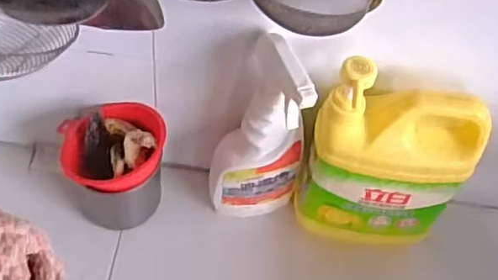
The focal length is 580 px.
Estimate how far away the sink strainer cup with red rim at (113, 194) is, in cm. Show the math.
Endpoints: (112, 102), (112, 230)
Real span ≈ 13.3 cm
Span in pixels = 230 - 102 = 128 px
Distance from the camera = focal length * real span / span in pixels = 580 * 13.3 / 128 = 60.3 cm
